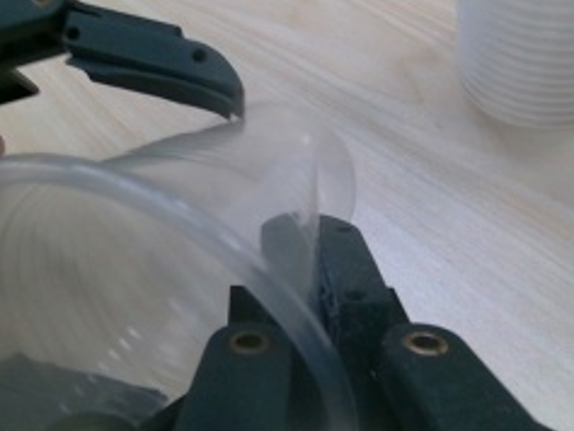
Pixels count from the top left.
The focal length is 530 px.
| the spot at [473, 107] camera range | 21.1 cm. |
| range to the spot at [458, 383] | 6.3 cm. |
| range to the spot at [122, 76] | 11.8 cm. |
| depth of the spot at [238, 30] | 26.8 cm. |
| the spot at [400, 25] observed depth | 24.2 cm. |
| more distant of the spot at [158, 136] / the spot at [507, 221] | The spot at [158, 136]. |
